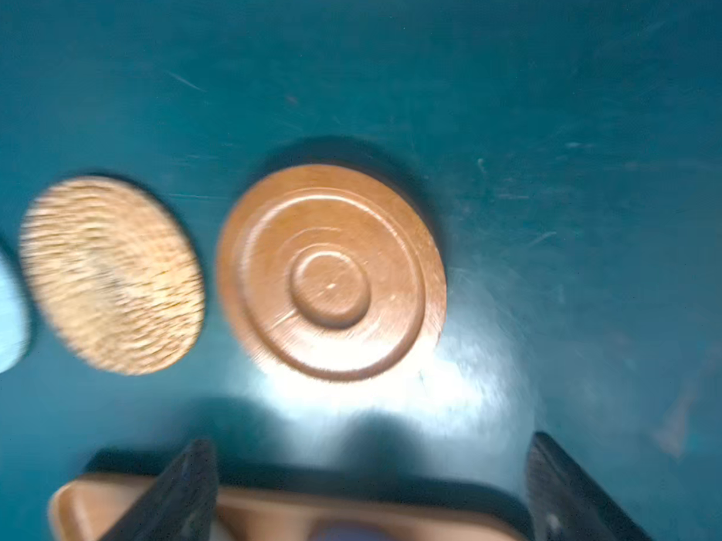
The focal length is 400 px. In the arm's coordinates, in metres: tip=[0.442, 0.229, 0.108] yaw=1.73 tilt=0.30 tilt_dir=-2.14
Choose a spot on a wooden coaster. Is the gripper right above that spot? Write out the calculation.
Wooden coaster: at (110, 264)
Where the gripper would land: (401, 297)
Error right in the image ≈ -0.160 m
Error up in the image ≈ 0.000 m
Image right, in the arm's axes = (cos(yaw), sin(yaw)) = (cos(1.73), sin(1.73)) = (-0.159, 0.987)
Image up, in the arm's axes = (-sin(yaw), cos(yaw)) = (-0.987, -0.159)
Move = error right × image right + error up × image up = -0.160 × (-0.159, 0.987) + 0.000 × (-0.987, -0.159) = (0.025, -0.158) m
Target = tip + move = (0.442, 0.229) + (0.025, -0.158) = (0.467, 0.071) m
Distance to move = √(0.025² + (-0.158)²) = 0.160 m
Lined up (within 0.02 m)? 0.160 ≥ 0.02, so no
